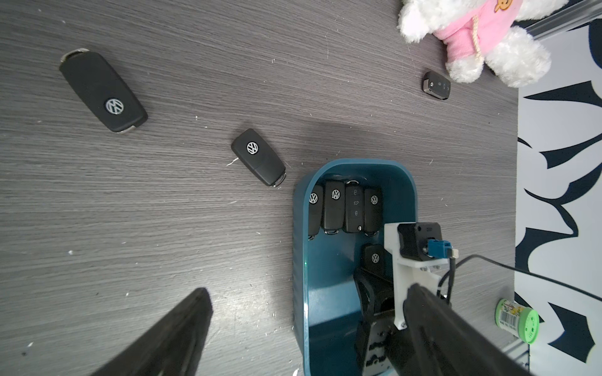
Would the gripper still be short of the car key near (97,84) after advancing 30 centimeters in the direction it points? Reply YES or NO.
=> NO.
What vertical correction in the tool frame aligns the tool tip with the car key near (97,84)? Report lengths in centimeters.
=> Up 7.7 centimeters.
Checking alignment with the car key near (97,84): does the arm go left or right?
=> Left.
